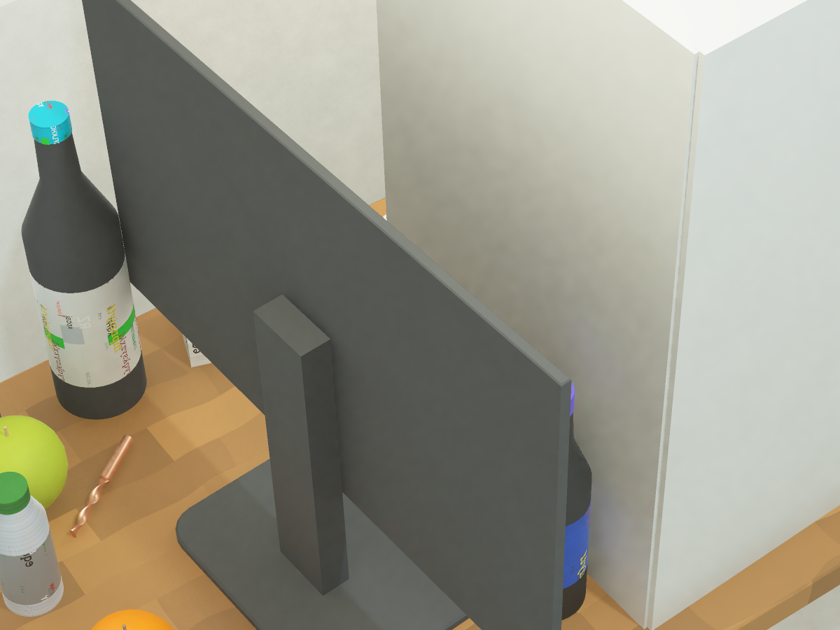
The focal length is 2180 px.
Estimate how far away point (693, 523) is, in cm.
157.7
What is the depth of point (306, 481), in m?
1.566
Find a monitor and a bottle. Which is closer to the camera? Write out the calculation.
Monitor: at (335, 369), depth: about 149.5 cm
Bottle: at (80, 278), depth: about 168.0 cm
Compare the depths: 149.5 < 168.0
Closer to the camera: monitor
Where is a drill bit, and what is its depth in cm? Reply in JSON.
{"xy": [103, 481], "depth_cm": 174.2}
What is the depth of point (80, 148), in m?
1.972
